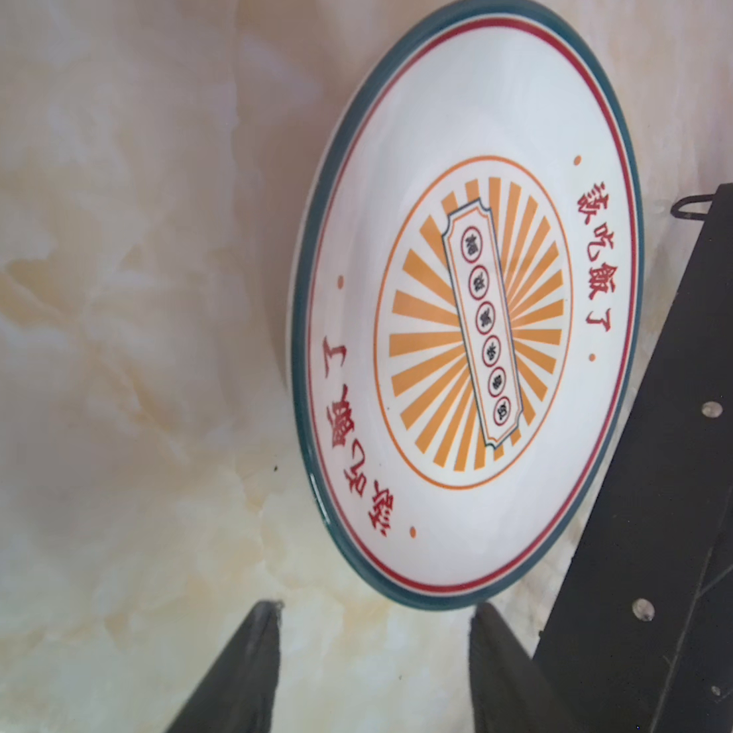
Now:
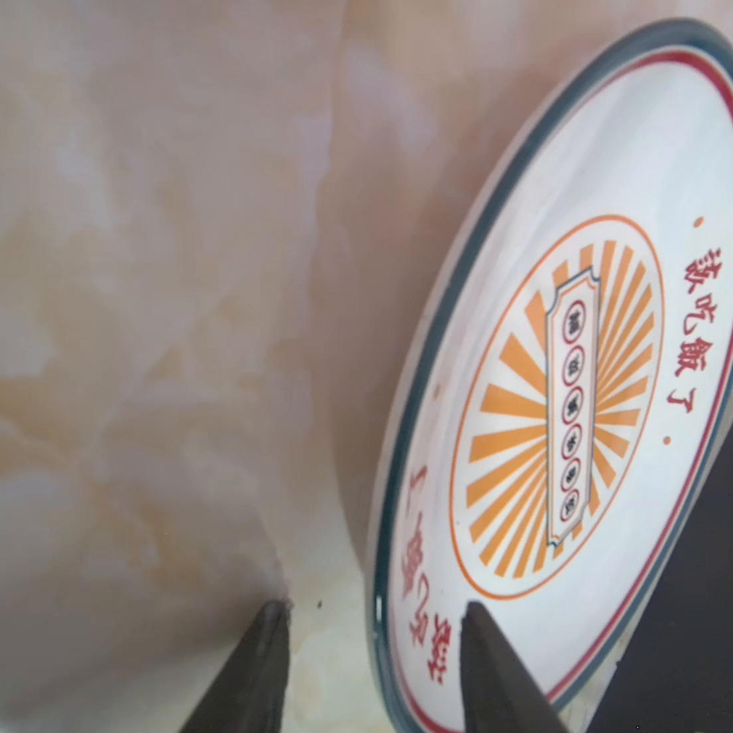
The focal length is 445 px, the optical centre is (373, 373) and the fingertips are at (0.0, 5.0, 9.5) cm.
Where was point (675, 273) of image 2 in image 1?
[568, 206]
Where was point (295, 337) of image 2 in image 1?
[228, 246]
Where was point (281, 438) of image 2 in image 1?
[225, 322]
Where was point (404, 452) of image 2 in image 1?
[304, 307]
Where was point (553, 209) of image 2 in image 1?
[428, 147]
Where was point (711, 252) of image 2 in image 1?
[596, 186]
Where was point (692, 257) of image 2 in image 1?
[581, 191]
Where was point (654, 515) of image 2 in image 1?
[589, 424]
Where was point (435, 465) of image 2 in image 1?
[354, 350]
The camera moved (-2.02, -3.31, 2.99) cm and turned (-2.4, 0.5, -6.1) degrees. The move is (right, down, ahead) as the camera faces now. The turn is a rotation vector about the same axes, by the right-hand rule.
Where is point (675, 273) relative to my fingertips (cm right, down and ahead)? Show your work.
Same point in image 1: (568, 206)
Lens distortion: small
Corrected for the turn = (568, 206) rotated by (2.4, -0.5, 6.1) degrees = (584, 207)
Disparity in x = 584 - 675 = -91 px
Pixels from centre = 584 - 373 = 211 px
Depth = (focal length * move right - pixels from centre * move ahead) / disparity = (445 * (-2.02) - 211 * 2.99) / (-91) = (-898.9 - 630.89) / (-91) = -1529.79 / (-91) = 16.8 cm
Right of the camera ~ 11.4 cm
Down from the camera ~ -3.5 cm
Offset = (right, down, depth) - fingertips = (11.4, -3.5, 16.8) - (0.0, 5.0, 9.5) = (11.4, -8.5, 7.3) cm
Is that point where the fingertips would close? no
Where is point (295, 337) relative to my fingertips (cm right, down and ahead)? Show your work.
Same point in image 1: (228, 246)
Lens distortion: small
Corrected for the turn = (228, 246) rotated by (2.4, -0.5, 6.1) degrees = (237, 210)
Disparity in y = 210 - 337 = -127 px
Pixels from centre = 210 - 373 = -163 px
Depth = (focal length * move down - pixels from centre * move ahead) / disparity = (445 * (-3.31) - (-163) * 2.99) / (-127) = (-1472.95 - (-487.37)) / (-127) = -985.58 / (-127) = 7.8 cm
Right of the camera = (x - centre x) * depth / focal length = (295 - 373) * 7.8 / 445 = -1.4 cm
Down from the camera = (y - centre y) * depth / focal length = (337 - 373) * 7.8 / 445 = -0.6 cm
Offset = (right, down, depth) - fingertips = (-1.4, -0.6, 7.8) - (0.0, 5.0, 9.5) = (-1.4, -5.6, -1.7) cm
Is that point where the fingertips would close? no
